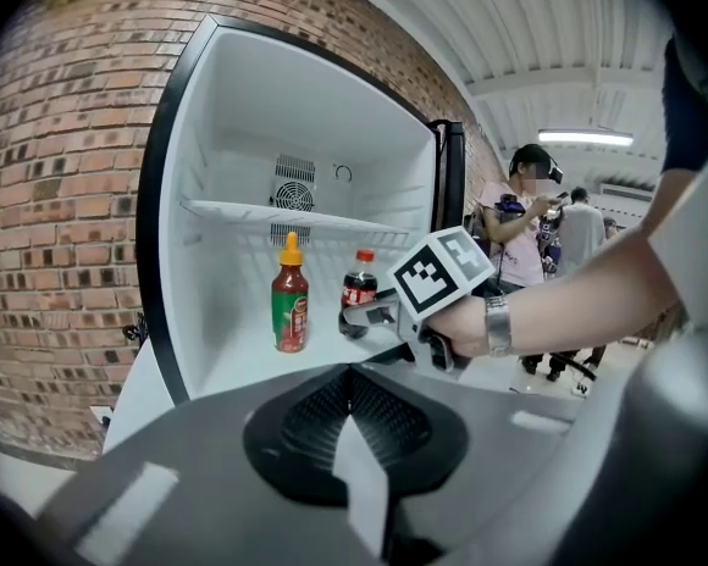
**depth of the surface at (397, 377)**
91 millimetres

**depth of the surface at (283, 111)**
219 millimetres

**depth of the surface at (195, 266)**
212 millimetres

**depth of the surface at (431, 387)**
78 millimetres

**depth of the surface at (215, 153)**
236 millimetres

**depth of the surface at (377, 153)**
360 millimetres

